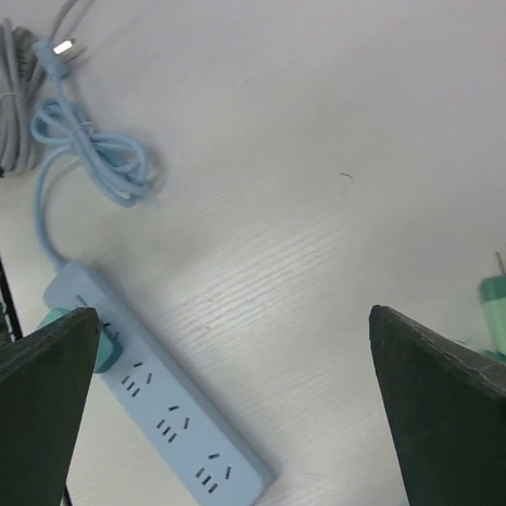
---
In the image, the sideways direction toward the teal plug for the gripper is left.
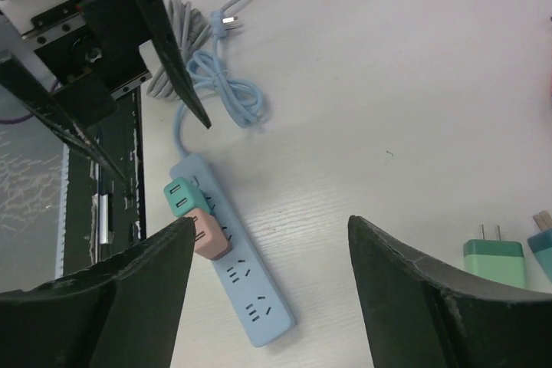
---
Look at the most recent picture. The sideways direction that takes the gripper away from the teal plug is left.
